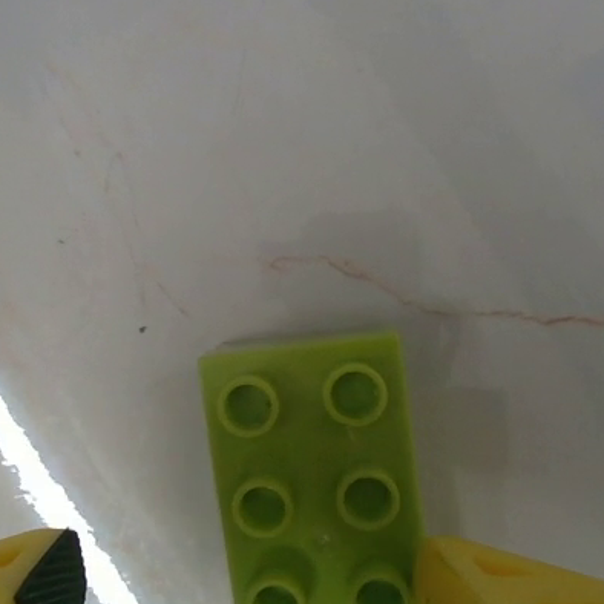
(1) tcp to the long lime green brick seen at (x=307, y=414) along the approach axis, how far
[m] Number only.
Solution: 0.011
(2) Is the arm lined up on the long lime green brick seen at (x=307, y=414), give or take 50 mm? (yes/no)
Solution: Yes
